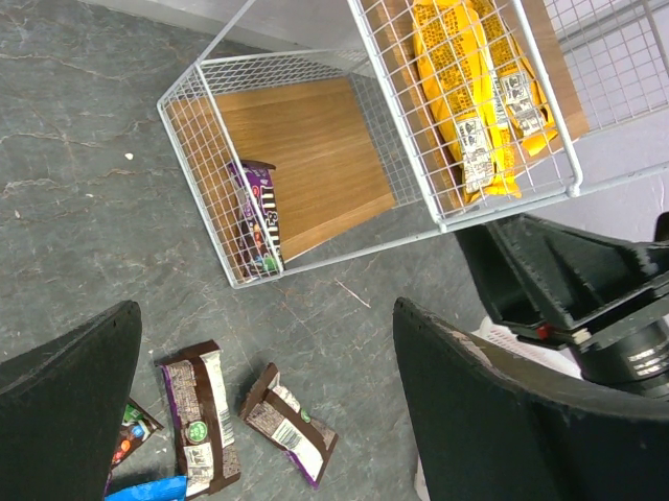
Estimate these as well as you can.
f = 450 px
The yellow bag @ x=453, y=63 sits 246 millimeters from the camera.
Aligning the TCP with the yellow bag @ x=453, y=63 requires a shift to the right.
